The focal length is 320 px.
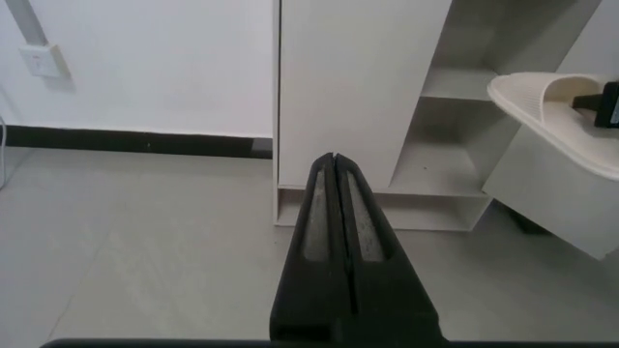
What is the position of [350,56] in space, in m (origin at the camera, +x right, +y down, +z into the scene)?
(0.072, -0.202, 0.524)

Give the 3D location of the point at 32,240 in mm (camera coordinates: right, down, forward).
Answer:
(-643, 147, 732)

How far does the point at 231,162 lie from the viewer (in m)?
0.946

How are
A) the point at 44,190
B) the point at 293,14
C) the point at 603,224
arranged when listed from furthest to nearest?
the point at 44,190 → the point at 603,224 → the point at 293,14

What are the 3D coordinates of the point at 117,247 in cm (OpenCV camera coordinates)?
(-44.2, 16.4, 73.1)

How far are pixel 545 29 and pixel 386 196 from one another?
1.667ft

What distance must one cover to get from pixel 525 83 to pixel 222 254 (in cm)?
66.0

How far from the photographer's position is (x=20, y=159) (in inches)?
35.37

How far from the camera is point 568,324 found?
2.287 ft

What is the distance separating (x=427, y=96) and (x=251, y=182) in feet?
1.680

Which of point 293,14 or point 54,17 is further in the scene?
point 54,17

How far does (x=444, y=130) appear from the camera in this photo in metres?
0.907

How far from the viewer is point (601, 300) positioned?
2.451ft

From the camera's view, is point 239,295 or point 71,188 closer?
point 239,295

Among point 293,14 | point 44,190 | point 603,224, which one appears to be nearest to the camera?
point 293,14

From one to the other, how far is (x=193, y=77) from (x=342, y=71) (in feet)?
1.526

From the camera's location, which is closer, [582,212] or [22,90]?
[582,212]

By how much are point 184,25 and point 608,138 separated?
80.8 centimetres

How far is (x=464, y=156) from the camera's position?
2.745 feet

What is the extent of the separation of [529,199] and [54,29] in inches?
45.33

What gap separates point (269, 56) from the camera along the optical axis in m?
0.785

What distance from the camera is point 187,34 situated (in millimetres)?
759

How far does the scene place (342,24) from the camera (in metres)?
0.491
